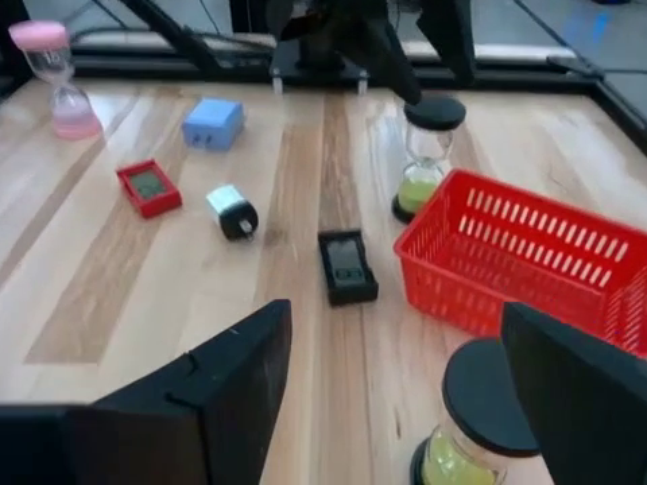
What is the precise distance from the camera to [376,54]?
28.6 centimetres

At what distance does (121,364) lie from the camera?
0.915 feet

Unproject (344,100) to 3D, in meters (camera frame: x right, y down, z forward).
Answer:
(0.027, -0.177, 0.544)

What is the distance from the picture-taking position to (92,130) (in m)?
0.48

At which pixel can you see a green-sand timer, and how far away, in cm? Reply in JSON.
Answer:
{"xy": [480, 421], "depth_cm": 14.8}

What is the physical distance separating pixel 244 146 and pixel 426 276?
10.57 inches

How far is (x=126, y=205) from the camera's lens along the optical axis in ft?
1.28

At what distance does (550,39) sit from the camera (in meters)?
3.16

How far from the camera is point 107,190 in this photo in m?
0.41

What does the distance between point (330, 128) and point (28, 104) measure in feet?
1.14

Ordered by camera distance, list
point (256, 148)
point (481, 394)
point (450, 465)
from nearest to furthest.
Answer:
point (481, 394) < point (450, 465) < point (256, 148)

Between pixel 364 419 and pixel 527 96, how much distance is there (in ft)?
1.63

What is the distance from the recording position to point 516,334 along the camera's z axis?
0.09 metres

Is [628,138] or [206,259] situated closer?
[206,259]

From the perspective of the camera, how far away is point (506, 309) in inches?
3.97

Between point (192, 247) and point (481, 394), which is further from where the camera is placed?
point (192, 247)

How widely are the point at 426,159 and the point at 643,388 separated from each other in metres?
0.29

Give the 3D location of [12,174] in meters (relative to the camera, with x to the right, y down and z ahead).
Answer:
(-0.287, -0.063, 0.425)
